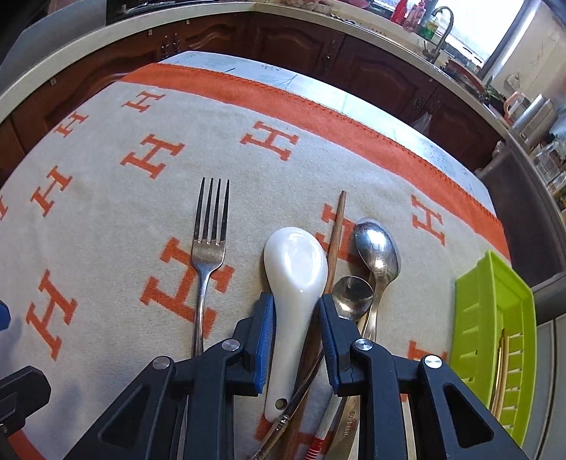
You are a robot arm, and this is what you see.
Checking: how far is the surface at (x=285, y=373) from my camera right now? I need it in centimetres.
10.2 cm.

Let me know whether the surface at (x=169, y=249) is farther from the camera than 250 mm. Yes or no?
No.

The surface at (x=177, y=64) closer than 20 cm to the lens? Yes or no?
No.

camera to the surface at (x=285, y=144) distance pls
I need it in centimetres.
20.4 cm.

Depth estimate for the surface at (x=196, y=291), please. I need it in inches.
4.8 in.

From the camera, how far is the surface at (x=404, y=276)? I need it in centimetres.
15.8 cm.

